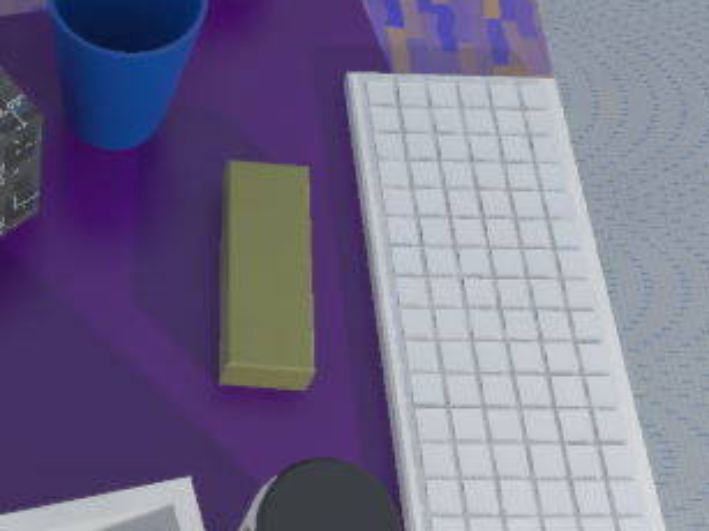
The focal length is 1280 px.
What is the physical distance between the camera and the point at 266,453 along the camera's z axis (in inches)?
26.51

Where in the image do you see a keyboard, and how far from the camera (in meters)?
(516, 430), 0.695 meters

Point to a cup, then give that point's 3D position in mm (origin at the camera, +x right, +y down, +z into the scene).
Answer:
[125, 15], at (-132, -145, 725)

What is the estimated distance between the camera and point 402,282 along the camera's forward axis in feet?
2.364

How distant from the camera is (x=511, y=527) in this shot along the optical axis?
66.9 cm

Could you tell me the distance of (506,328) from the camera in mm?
722

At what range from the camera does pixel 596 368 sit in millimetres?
723

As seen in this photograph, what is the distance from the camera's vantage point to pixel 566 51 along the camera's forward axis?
1806 mm

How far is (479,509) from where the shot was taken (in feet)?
2.196
